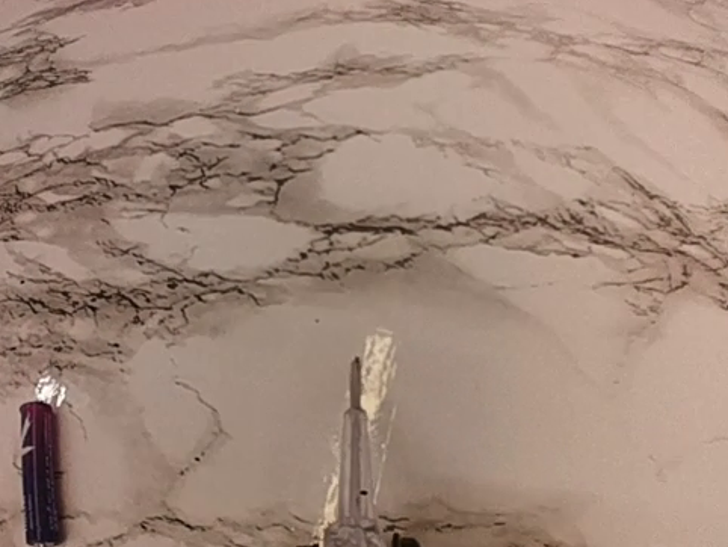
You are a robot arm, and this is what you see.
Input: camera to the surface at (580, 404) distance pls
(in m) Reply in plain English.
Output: Close to 0.144 metres.
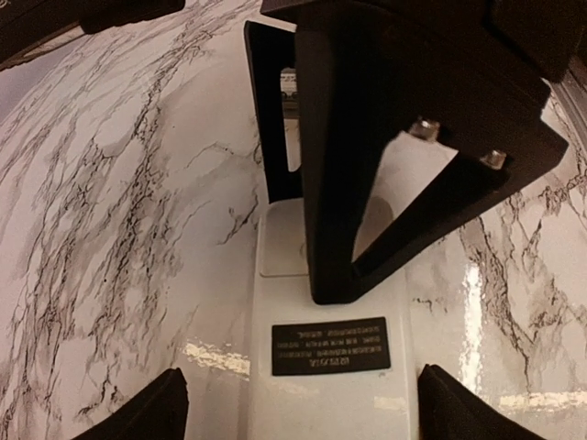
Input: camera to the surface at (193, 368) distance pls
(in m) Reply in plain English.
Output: Close to 0.110 metres.
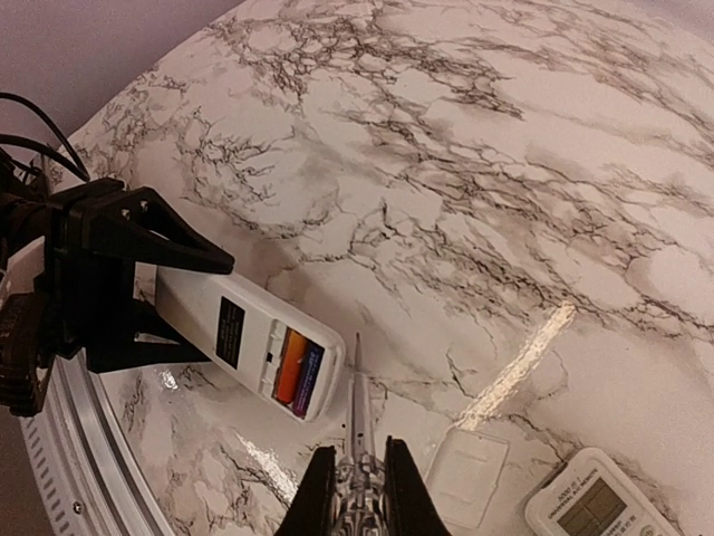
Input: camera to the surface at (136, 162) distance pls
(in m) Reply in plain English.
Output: Close to 0.379 metres.
